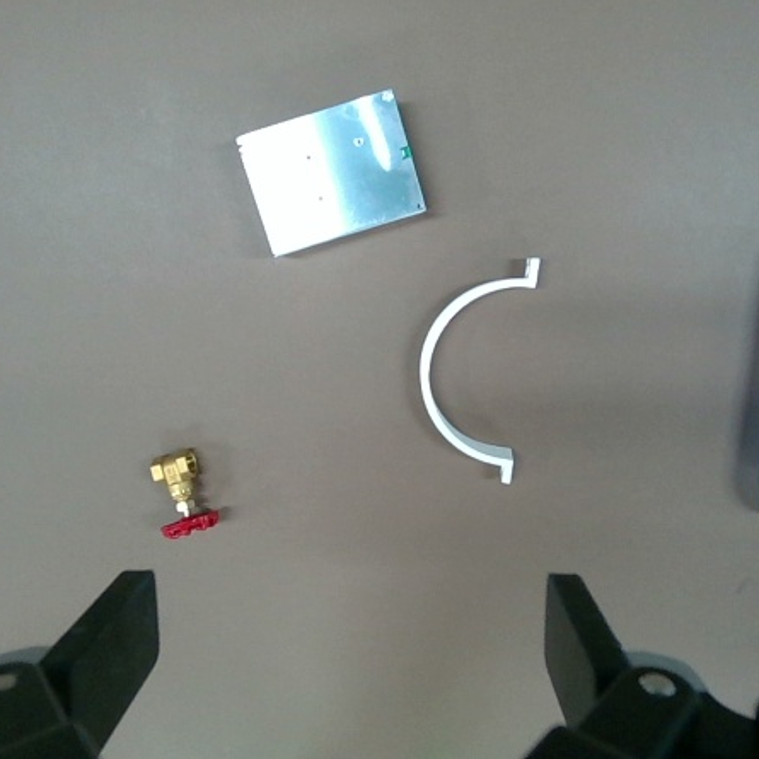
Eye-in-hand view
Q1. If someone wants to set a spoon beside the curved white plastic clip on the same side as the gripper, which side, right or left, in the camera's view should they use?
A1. left

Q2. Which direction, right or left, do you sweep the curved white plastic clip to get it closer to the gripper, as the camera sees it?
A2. left

